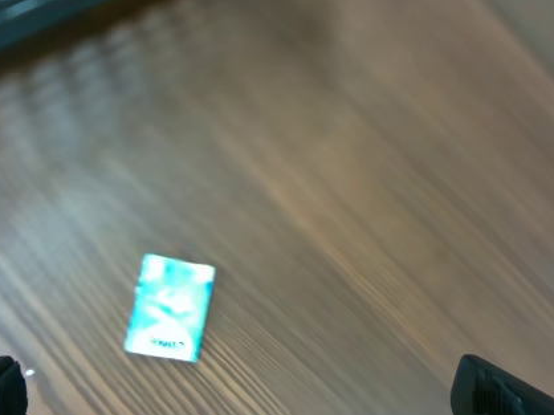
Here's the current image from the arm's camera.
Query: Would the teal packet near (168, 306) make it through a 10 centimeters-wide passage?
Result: Yes
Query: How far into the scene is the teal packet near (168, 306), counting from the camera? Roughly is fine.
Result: 32 centimeters
